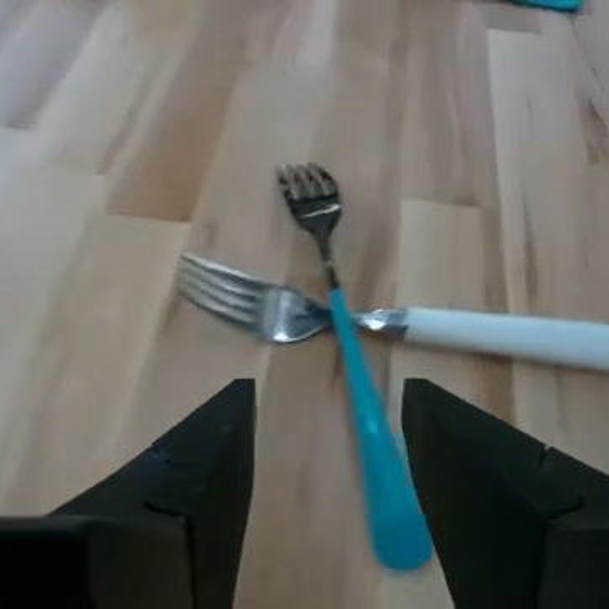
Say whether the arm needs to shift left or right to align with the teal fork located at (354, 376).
That's right.
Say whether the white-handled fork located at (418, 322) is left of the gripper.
No.
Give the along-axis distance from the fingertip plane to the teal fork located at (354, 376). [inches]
Around 3.0in to go.
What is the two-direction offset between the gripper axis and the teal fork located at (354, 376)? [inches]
Go 0.5in right and 1.3in down.
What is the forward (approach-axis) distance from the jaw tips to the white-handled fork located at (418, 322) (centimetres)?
Around 9.2cm forward.
